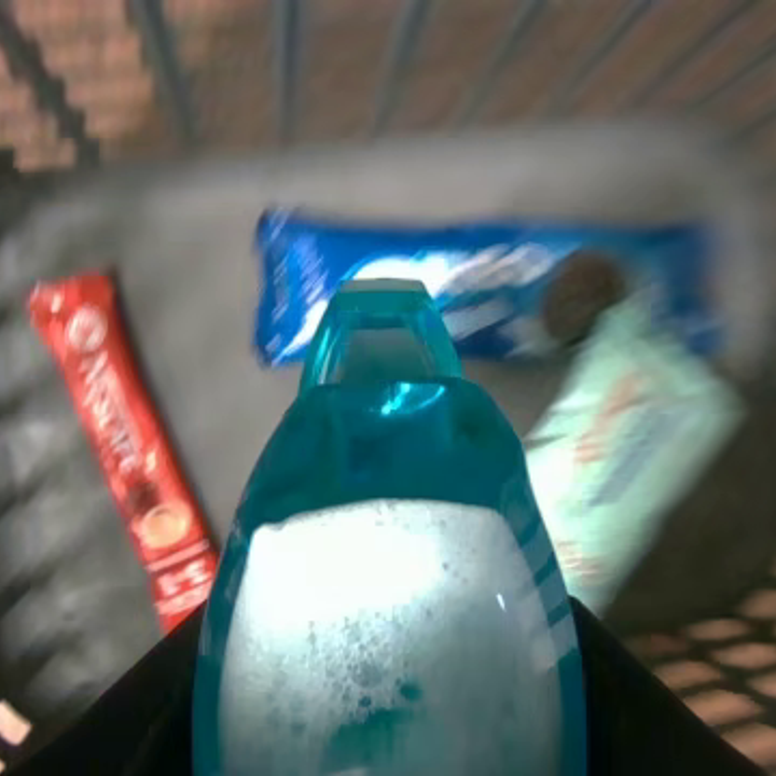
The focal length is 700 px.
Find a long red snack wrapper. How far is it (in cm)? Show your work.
Position in the image: (70, 302)
Edge pixels: (99, 460), (162, 433)
Apparent size = √((162 − 99)² + (460 − 433)²) = 69 px
Physical size ≈ 2.7 cm
Depth = focal length × physical size / apparent size = 700 × 2.7 / 69 = 27.4 cm
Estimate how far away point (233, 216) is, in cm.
29.5
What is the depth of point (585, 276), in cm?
30.0
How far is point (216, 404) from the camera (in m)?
0.295
